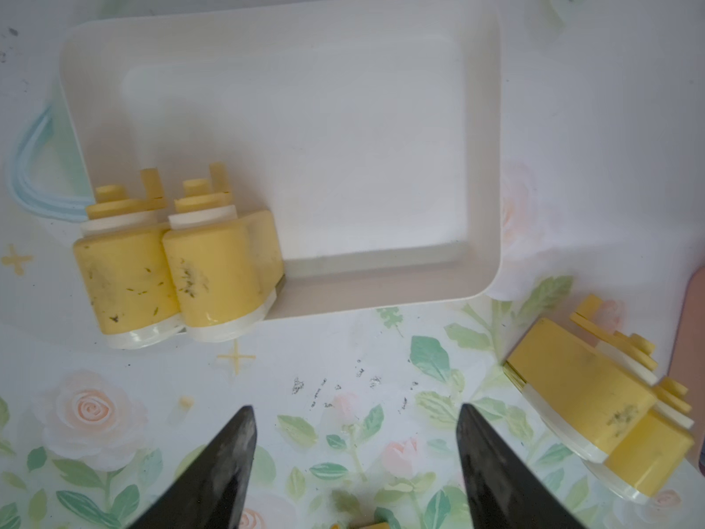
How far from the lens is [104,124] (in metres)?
0.210

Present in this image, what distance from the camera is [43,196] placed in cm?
23.5

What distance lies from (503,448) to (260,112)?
235 millimetres

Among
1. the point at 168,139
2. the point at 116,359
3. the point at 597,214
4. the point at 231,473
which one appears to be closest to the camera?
the point at 231,473

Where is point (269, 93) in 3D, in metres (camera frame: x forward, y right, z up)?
(0.218, -0.061, 0.119)

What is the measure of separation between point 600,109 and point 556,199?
0.234ft

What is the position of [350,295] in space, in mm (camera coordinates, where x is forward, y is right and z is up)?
(234, -2, -23)

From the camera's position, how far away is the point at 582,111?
22.8cm

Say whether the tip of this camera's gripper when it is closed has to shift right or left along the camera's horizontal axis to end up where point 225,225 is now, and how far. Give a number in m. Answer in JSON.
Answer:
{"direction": "left", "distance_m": 0.073}

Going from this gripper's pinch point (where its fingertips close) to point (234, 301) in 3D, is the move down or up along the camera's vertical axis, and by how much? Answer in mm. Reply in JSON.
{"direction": "up", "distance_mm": 28}

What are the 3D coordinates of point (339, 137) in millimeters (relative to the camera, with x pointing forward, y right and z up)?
(227, -10, 92)

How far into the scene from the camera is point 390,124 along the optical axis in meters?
0.225

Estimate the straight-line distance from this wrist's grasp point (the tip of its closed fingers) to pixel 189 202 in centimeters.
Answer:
13.9

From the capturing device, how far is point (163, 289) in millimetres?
175

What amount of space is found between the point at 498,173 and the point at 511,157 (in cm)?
5.0

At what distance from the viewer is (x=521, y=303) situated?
10.43 inches

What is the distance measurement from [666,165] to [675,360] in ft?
0.577

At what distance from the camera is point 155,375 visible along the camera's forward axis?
27.3cm

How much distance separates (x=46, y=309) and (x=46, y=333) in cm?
2.1

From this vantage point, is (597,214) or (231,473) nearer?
(231,473)

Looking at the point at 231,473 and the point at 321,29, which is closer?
the point at 231,473

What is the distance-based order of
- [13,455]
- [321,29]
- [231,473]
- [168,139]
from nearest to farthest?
[231,473]
[321,29]
[168,139]
[13,455]

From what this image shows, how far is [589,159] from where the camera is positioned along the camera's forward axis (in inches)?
9.31

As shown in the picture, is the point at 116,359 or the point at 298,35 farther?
the point at 116,359

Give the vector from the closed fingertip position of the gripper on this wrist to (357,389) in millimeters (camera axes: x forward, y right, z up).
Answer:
(185, 2, -62)

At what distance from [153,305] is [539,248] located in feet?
0.949

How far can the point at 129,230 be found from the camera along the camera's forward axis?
0.546ft
